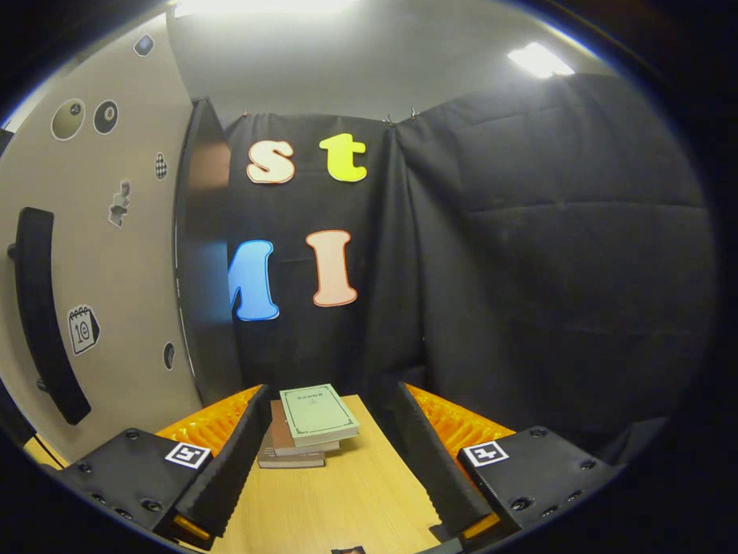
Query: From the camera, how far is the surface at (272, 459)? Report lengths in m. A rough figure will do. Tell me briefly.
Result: It's about 0.24m away.
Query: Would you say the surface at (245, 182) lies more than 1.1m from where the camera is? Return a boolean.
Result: False
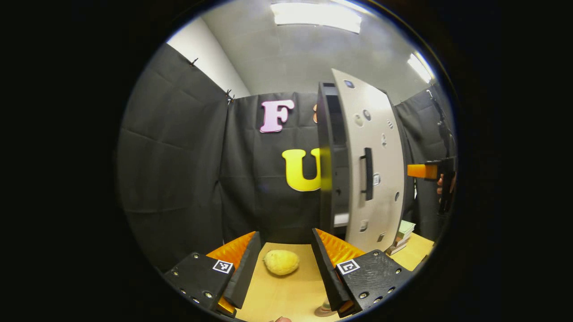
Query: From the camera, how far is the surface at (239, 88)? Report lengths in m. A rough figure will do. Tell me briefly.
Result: It's about 2.37m away.
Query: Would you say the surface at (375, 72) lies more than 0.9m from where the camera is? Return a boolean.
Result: True
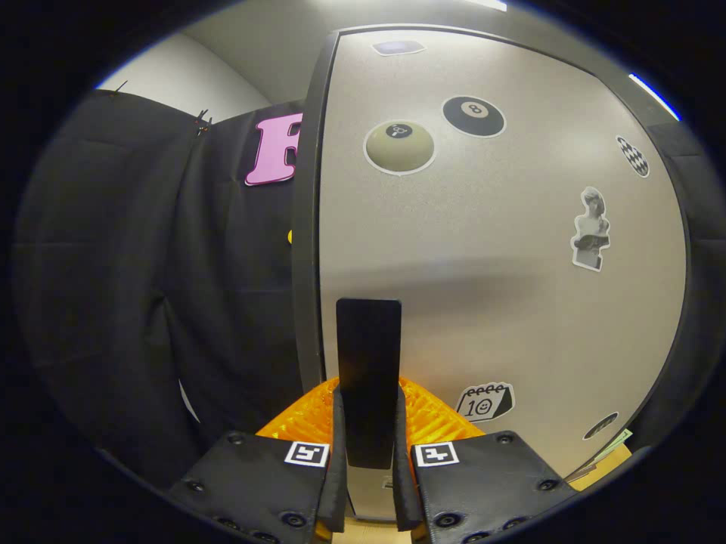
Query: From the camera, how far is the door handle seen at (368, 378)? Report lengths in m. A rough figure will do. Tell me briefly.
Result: It's about 0.10m away.
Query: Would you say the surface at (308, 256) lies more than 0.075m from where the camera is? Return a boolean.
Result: True
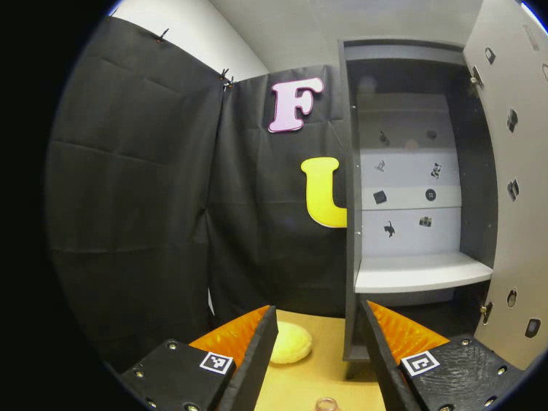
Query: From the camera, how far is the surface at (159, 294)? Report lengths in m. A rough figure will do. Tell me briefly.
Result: It's about 0.93m away.
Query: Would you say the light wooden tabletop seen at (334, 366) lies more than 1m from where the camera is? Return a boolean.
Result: False
